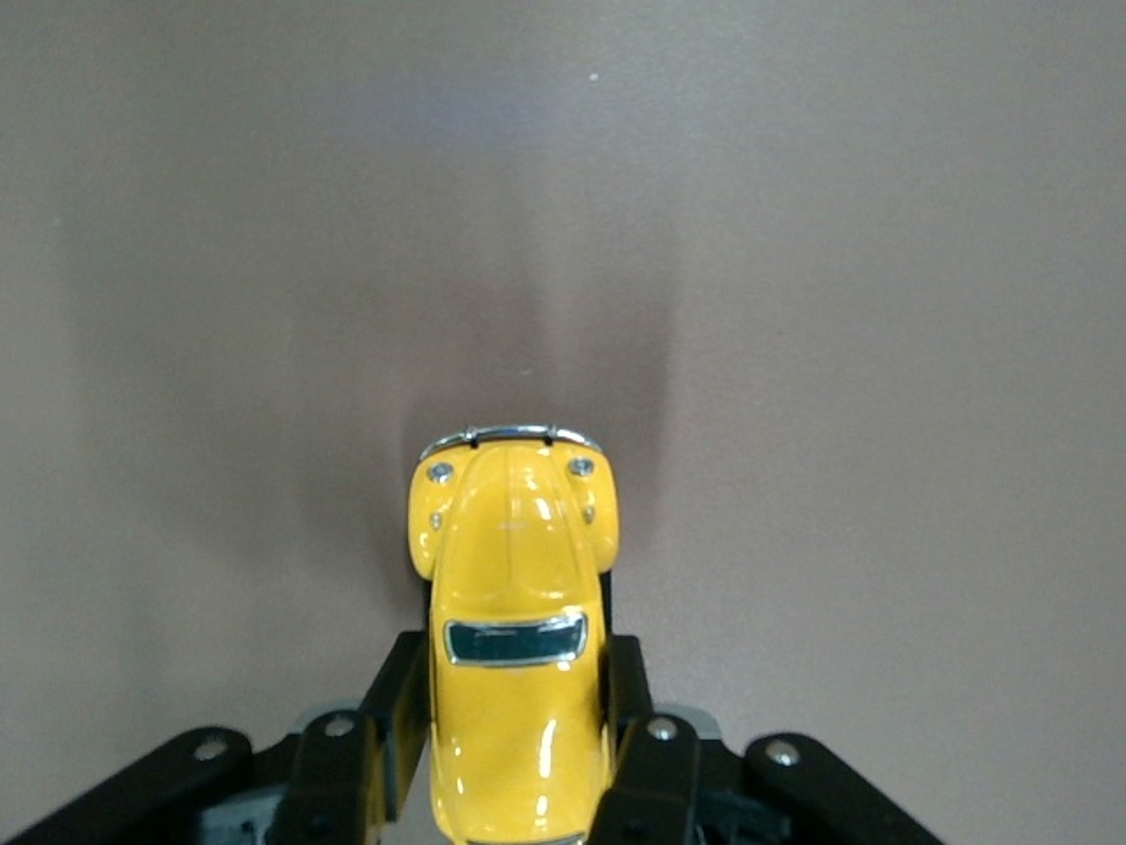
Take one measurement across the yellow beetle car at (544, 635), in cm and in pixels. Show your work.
Actual size ≈ 3.6 cm
Edges: (430, 635), (606, 635)
Size in the image = 606 - 430 = 176 px
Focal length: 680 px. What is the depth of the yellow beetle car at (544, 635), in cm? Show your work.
Depth = focal length · actual size / size in the image = 680 · 3.6 / 176 = 13.9 cm
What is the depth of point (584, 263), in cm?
15.9
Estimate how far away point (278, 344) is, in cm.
15.7
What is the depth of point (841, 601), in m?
0.176
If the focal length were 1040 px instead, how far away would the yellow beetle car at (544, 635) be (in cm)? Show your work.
Depth = focal length · actual size / size in the image = 1040 · 3.6 / 176 = 21.3 cm
